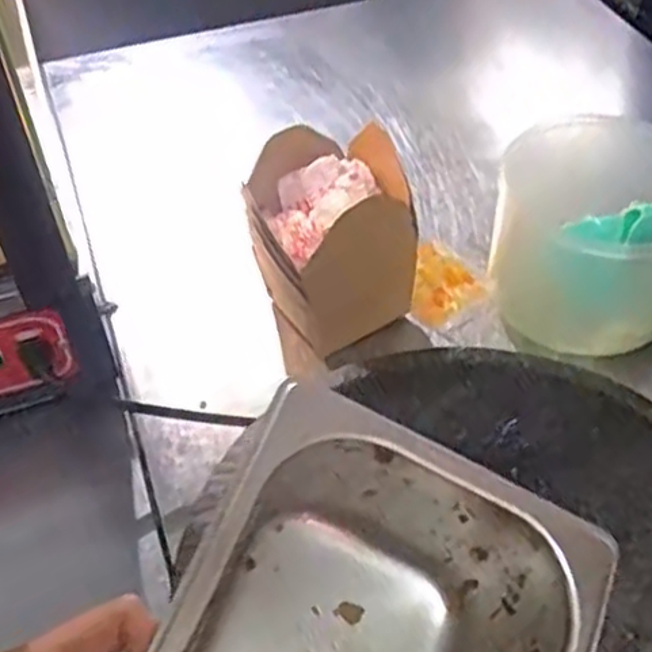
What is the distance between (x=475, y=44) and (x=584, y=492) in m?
0.800

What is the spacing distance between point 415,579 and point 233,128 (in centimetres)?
76.8

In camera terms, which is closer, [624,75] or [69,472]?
[69,472]

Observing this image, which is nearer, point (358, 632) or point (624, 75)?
point (358, 632)

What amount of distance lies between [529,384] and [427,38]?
0.709 m

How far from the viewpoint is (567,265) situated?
0.664 metres

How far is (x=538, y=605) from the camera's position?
36.9 centimetres

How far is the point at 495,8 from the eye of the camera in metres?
1.166

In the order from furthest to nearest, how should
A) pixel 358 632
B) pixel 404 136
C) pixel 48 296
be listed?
1. pixel 404 136
2. pixel 48 296
3. pixel 358 632

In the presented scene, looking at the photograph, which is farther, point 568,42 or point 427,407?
point 568,42

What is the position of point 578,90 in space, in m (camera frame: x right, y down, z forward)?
(0.370, -0.346, 1.262)

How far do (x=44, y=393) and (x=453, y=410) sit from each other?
1.014 ft

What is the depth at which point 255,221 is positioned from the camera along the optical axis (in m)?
0.676

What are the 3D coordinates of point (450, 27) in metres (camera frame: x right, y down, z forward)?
(0.166, -0.397, 1.149)

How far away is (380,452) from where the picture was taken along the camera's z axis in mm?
354

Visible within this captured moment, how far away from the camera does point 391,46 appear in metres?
1.123

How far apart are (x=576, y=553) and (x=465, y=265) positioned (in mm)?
437

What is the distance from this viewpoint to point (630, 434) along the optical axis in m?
0.545

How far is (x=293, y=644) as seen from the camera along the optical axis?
1.341 ft

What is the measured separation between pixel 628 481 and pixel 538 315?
181 millimetres

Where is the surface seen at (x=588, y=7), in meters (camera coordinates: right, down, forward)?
(0.367, -0.445, 1.203)

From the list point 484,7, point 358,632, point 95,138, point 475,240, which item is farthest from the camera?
point 484,7

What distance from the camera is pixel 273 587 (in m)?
0.414
